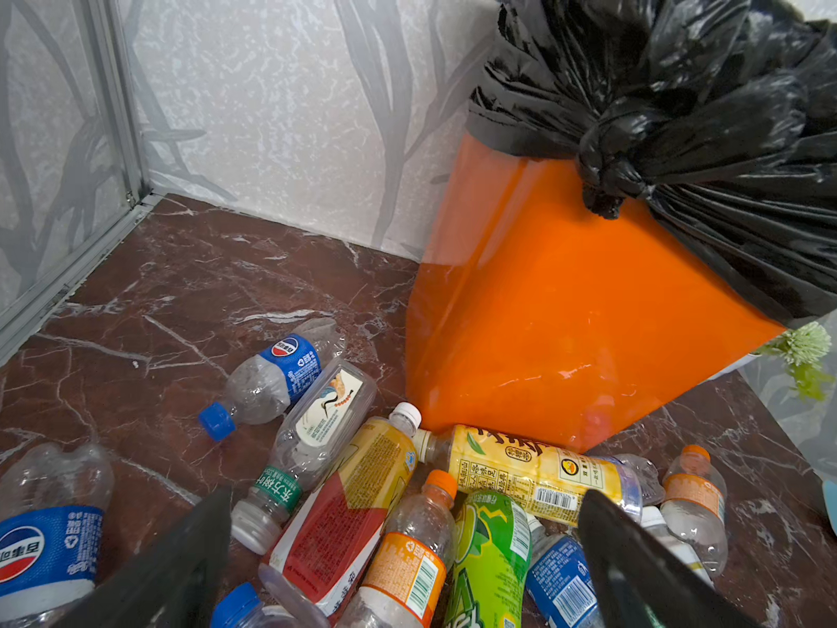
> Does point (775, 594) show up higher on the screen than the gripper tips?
no
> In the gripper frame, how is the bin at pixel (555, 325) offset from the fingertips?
right by 0.120 metres / down by 0.041 metres / forward by 0.174 metres
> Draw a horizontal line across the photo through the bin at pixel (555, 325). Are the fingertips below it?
yes
